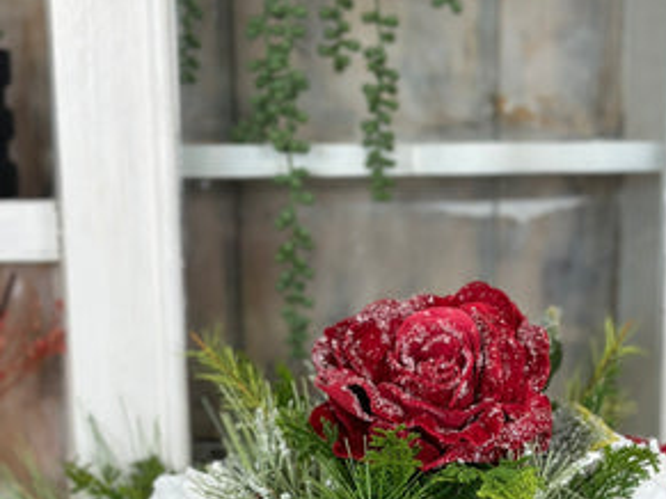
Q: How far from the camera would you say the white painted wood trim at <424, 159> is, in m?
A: 1.189 metres
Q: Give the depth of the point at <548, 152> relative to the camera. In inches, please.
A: 47.1 inches
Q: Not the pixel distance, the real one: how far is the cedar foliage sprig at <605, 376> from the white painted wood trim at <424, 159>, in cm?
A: 19.9 centimetres
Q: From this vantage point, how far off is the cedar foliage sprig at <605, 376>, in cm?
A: 112.0 centimetres
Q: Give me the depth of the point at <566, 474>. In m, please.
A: 0.951 metres
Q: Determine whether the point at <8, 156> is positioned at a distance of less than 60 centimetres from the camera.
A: no
